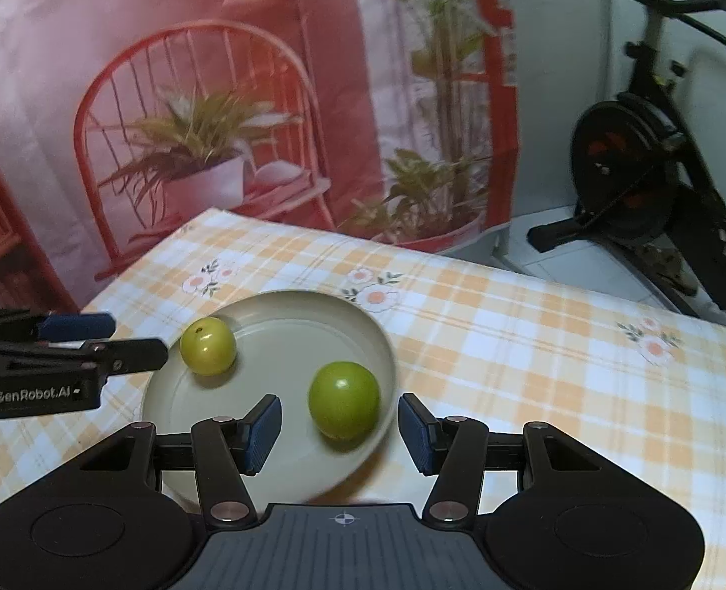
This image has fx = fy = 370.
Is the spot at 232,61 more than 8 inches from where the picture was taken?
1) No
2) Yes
2)
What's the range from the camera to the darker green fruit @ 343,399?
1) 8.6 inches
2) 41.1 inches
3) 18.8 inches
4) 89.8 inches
1)
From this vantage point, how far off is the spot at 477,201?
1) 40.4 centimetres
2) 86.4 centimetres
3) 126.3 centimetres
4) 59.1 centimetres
2)
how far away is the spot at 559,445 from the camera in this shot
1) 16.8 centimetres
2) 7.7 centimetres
2)
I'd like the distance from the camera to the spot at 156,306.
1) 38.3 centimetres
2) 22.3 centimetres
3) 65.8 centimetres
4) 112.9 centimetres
1)
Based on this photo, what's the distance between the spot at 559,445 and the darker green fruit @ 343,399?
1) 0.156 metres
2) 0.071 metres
1)
